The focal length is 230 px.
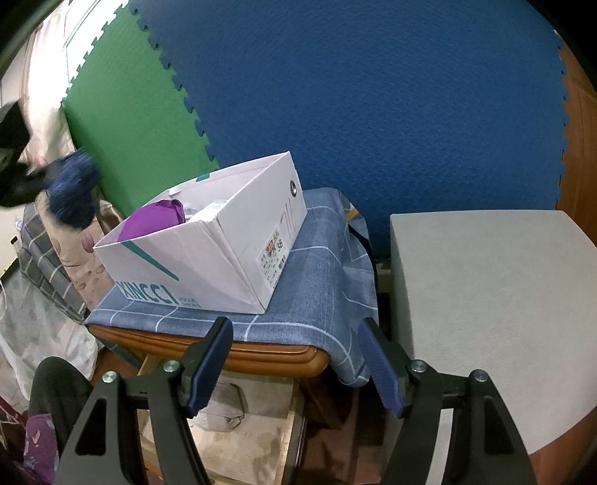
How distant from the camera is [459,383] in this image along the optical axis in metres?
0.061

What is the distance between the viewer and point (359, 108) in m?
0.370

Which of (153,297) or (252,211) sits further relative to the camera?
(153,297)

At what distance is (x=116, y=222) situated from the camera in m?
0.715

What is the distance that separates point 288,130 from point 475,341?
0.489 metres

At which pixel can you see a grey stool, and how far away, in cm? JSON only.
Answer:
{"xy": [485, 291], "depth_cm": 19.5}

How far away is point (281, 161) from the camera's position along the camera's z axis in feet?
0.981

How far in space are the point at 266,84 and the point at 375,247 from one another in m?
0.471

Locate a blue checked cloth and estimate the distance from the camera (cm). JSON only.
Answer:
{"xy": [317, 261], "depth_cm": 27.6}

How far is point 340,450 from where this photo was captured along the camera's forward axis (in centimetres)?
41.7

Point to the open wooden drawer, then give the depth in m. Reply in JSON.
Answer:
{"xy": [258, 440], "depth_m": 0.286}

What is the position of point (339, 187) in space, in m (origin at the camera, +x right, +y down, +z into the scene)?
(0.102, -0.160, 0.499)

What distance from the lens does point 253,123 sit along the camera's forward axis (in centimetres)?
44.3

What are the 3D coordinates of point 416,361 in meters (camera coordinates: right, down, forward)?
(0.047, 0.040, 0.073)

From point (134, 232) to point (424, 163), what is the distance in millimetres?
557

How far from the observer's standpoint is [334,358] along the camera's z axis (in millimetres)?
204

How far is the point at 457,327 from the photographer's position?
0.587 ft

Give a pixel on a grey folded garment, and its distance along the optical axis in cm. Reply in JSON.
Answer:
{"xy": [224, 407], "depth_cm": 33.4}

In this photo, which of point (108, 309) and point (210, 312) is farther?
point (108, 309)

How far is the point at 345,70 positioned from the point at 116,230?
0.512 metres

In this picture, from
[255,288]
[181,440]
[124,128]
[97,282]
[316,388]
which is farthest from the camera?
[97,282]

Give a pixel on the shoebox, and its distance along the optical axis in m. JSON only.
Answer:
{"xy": [209, 269], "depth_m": 0.202}
